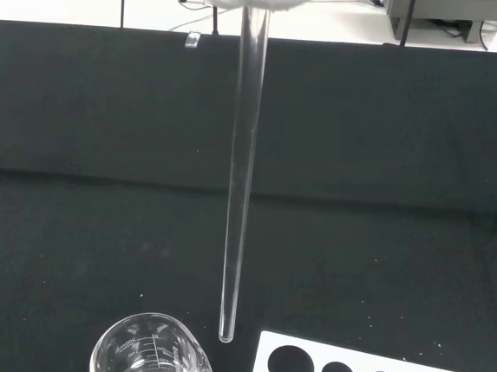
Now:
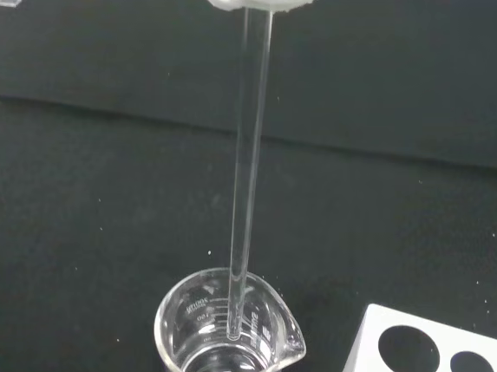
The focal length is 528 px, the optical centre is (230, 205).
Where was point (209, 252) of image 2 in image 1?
[141, 295]
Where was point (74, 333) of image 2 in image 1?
out of view
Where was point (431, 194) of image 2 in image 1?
[326, 229]
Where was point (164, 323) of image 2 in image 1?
[97, 365]
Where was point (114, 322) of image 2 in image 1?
[60, 364]
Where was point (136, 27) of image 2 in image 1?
[68, 91]
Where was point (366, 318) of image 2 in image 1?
[259, 343]
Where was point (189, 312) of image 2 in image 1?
[119, 352]
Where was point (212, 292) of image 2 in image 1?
[134, 333]
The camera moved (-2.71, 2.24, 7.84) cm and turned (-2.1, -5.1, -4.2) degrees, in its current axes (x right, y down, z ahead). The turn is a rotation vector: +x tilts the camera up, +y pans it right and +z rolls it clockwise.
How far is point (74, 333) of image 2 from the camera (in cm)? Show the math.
Match in image 1: out of view, so can't triangulate
Depth by eye ≈ 36.9 cm
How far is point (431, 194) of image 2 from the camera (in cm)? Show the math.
Match in image 1: (326, 229)
Lens distortion: small
With the camera's turn undone = (326, 229) rotated by (2.1, 5.1, 4.2) degrees = (374, 219)
Parallax in x = 374 - 431 = -57 px
Pixels from centre = 374 - 230 = 144 px
Depth = (focal length · move right - pixels from centre · move ahead) / parallax = (528 · (-2.71) - 144 · 7.84) / (-57) = (-1430.88 - 1128.96) / (-57) = -2559.84 / (-57) = 44.9 cm
